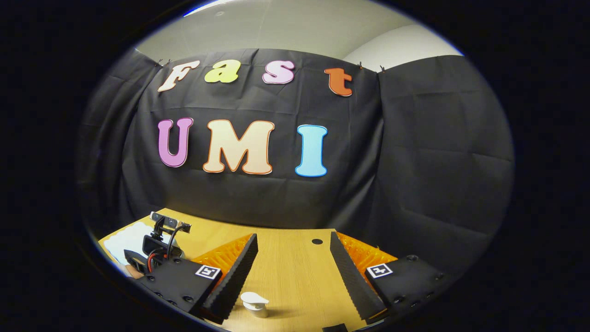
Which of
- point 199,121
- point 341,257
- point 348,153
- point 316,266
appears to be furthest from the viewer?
point 348,153

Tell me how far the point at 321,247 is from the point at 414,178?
66.0cm

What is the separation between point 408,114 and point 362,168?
520 mm

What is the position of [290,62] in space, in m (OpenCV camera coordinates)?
(-0.030, -0.844, 0.761)

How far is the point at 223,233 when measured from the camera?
643 millimetres

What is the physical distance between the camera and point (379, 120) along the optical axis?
0.877 metres

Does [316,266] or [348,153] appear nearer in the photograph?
[316,266]

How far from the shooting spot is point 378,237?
0.780 meters

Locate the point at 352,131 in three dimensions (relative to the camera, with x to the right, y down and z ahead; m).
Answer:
(0.360, -0.272, 0.847)

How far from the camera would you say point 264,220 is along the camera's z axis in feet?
2.616

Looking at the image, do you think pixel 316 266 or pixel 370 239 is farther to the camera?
pixel 370 239

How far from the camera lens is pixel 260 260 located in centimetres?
49.3

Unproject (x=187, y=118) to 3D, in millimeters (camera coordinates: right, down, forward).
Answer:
(-609, -330, 625)

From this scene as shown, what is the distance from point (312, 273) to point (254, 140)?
75.6 cm

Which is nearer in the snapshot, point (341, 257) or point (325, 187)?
point (341, 257)

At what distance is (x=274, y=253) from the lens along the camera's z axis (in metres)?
0.563

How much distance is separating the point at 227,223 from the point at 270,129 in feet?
2.181

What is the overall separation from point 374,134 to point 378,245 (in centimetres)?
86.9

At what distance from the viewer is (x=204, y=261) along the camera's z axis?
0.252 ft

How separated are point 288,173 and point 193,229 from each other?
651 mm

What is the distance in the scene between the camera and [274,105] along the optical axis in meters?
0.759

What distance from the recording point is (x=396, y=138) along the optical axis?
2.491ft

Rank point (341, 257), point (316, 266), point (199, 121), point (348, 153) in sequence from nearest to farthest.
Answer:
point (341, 257) → point (316, 266) → point (199, 121) → point (348, 153)
